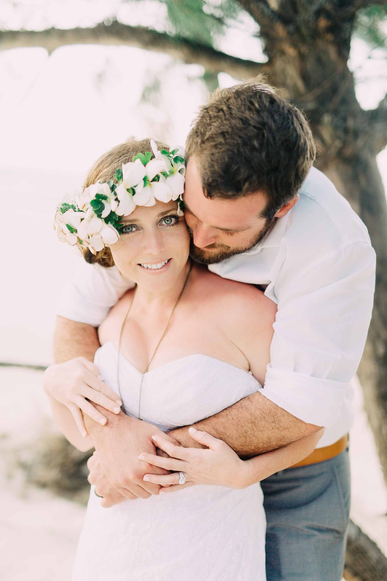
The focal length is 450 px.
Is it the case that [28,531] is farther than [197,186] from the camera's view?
Yes

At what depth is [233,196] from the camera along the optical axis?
4.79 feet

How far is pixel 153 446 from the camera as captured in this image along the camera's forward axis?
1.70 meters

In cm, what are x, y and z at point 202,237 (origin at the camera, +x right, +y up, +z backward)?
(3, 19, -163)

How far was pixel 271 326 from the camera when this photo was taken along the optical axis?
68.9 inches

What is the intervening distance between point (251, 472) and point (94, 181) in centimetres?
125

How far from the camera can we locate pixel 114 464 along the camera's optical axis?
1.69 meters

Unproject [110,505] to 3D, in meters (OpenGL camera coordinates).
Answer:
(-0.33, -0.85, -1.78)

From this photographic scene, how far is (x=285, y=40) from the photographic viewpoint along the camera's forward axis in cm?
249

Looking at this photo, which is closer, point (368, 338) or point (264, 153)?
point (264, 153)

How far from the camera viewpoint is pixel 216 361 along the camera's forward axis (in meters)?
1.72

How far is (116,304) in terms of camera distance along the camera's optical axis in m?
2.27

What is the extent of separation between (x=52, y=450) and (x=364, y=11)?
3.98 meters

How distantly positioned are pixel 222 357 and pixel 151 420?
1.28 ft

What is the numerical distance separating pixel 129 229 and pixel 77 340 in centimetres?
76

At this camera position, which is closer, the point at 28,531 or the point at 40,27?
the point at 40,27

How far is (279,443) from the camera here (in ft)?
5.57

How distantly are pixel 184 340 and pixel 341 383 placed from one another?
62cm

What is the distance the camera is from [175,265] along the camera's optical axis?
174 cm

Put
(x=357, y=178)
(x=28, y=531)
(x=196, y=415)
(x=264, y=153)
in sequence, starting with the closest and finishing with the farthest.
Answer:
(x=264, y=153)
(x=196, y=415)
(x=357, y=178)
(x=28, y=531)

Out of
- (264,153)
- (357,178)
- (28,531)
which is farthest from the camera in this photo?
(28,531)

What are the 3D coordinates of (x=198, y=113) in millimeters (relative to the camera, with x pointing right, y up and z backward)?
(18, 636, -1601)

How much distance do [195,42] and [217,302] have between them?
165 centimetres
